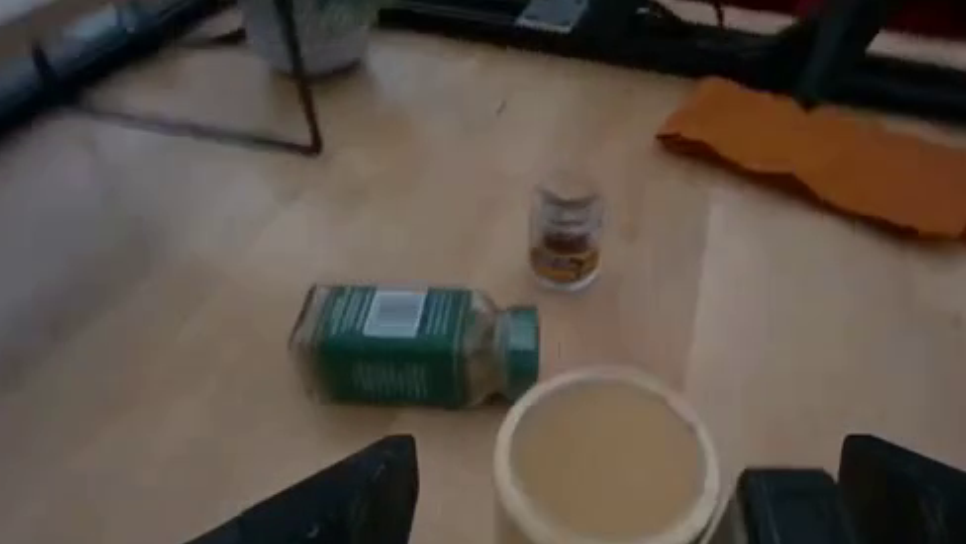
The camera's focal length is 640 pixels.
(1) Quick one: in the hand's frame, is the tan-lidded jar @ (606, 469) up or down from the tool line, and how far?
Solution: Shift 2.8 centimeters down.
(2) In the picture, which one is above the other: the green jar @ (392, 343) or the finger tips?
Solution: The green jar @ (392, 343) appears above the finger tips in the picture.
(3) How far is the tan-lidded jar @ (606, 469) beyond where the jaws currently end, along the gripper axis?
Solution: Looks like 4.8 centimeters.
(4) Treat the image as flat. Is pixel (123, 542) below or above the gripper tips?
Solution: Pixel (123, 542) appears below the gripper tips in the image.
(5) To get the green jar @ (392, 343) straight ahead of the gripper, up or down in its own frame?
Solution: Go down.
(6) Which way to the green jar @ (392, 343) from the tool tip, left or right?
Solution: That's left.
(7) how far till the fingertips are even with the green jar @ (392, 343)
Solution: 16.3 centimeters in the pointing direction.
